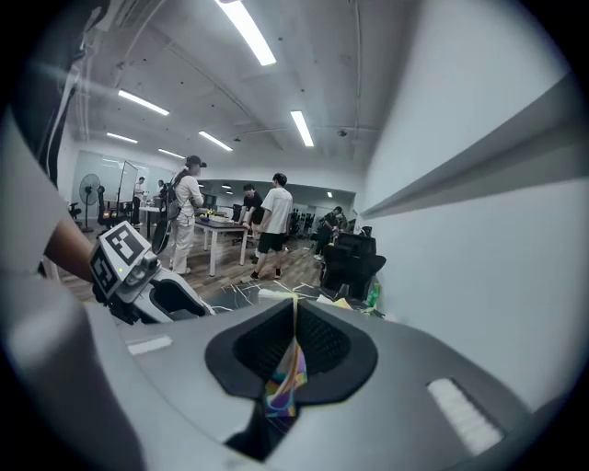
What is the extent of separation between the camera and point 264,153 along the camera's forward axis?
4423mm

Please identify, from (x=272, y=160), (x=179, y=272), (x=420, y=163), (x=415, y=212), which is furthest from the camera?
(x=272, y=160)

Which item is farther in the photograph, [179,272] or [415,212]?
[179,272]

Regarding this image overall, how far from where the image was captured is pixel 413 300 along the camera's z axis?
756 mm

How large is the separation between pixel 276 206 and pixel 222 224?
3.318ft

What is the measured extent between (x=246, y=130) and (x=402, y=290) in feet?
16.290

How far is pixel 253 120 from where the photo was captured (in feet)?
9.659

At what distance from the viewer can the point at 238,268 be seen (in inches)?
92.67

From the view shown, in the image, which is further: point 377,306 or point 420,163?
point 377,306

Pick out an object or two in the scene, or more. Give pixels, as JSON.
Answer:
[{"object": "fabric", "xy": [283, 387]}]

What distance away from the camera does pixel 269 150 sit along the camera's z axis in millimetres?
4365

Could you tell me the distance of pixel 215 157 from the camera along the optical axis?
4838mm

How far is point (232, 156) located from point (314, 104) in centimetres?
385.3

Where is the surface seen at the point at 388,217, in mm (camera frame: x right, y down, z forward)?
(1250, -182, 1714)

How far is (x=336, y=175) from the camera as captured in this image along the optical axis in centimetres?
395.4

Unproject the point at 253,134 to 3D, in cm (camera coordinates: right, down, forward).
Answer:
(-136.4, -294.8, 366.2)

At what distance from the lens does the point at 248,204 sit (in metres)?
2.544

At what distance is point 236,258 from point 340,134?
3345 millimetres
